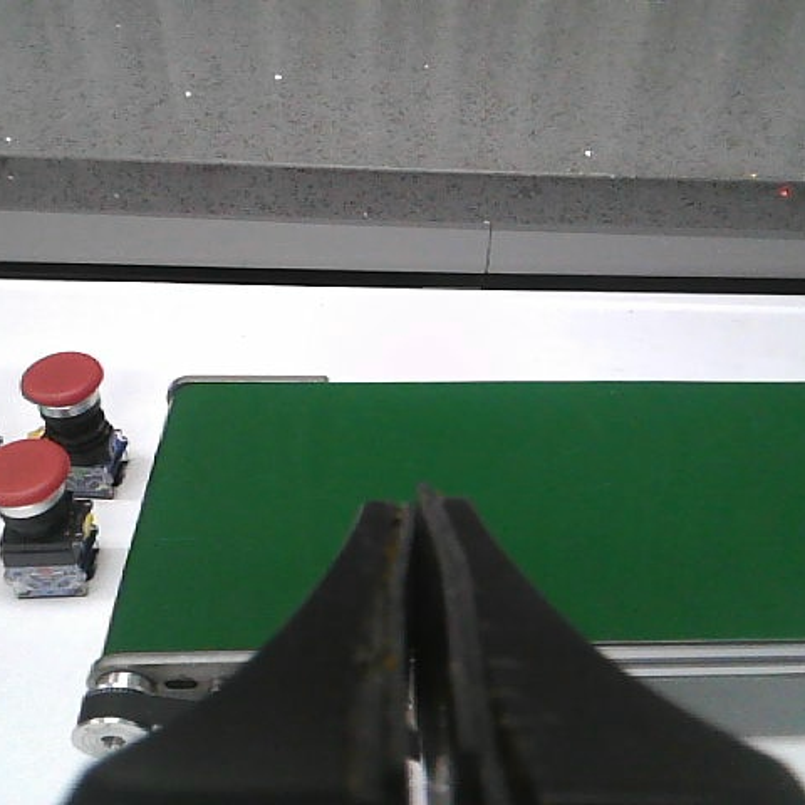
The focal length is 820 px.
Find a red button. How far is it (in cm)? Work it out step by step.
Location: (61, 378)
Endpoints: (22, 379), (101, 379)
Apparent size = 101 - 22 = 79 px
Actual size ≈ 3.7 cm
Distance from the camera = focal length × actual size / apparent size = 820 × 3.7 / 79 = 38.4 cm
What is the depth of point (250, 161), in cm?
54.0
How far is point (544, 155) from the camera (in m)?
0.562
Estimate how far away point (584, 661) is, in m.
0.074
